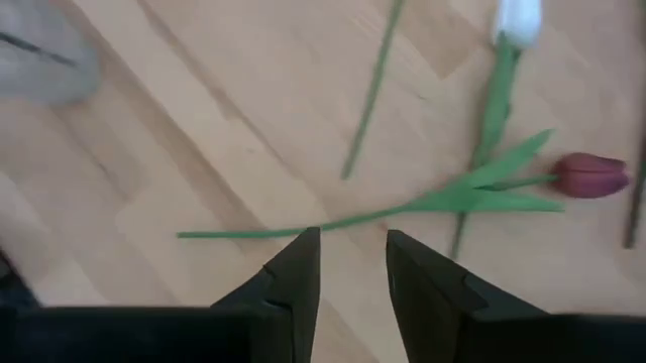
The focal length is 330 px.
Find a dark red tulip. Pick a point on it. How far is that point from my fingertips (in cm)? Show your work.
Where the fingertips would meet: at (355, 238), depth: about 10.9 cm
Dark red tulip: at (590, 174), depth: about 22.6 cm
Ahead = object depth - fingertip depth = 22.6 - 10.9 = 11.7 cm
Right of the fingertips: about 17.7 cm
Down from the fingertips: about -2.4 cm
Straight-line distance = sqrt(ahead^2 + right^2 + down^2) = sqrt(11.7^2 + 17.7^2 + (-2.4)^2) = 21.4 cm
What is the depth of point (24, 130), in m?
0.281
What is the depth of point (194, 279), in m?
0.267
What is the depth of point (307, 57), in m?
0.271
